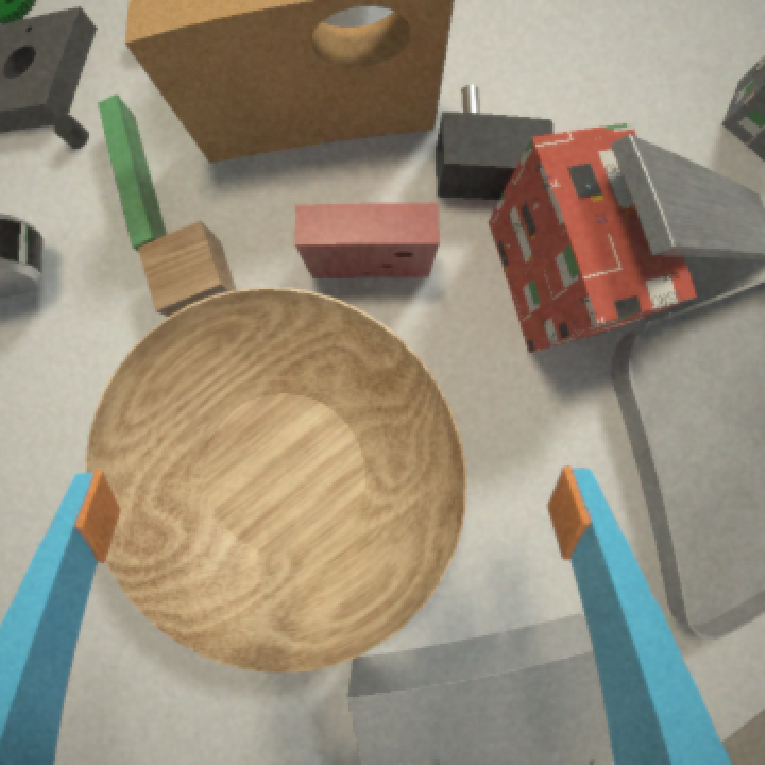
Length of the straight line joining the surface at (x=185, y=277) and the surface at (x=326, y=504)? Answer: 15.1 cm
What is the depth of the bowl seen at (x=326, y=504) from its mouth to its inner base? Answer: 5.7 cm
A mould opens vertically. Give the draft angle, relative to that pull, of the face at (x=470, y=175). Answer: 1°
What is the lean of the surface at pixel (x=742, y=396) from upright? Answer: 90°
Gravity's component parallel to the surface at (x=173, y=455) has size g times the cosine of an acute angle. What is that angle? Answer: 49°
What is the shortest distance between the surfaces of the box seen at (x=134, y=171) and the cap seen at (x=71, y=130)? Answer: 2.4 cm
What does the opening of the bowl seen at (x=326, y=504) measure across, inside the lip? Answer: 19.3 cm
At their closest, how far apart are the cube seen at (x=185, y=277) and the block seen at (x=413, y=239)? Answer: 4.6 cm
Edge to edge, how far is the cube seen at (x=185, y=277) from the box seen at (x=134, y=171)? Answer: 0.5 cm
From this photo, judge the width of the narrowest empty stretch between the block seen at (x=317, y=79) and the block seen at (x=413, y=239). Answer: 6.8 cm
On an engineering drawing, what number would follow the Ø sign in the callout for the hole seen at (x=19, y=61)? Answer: 3.1 cm
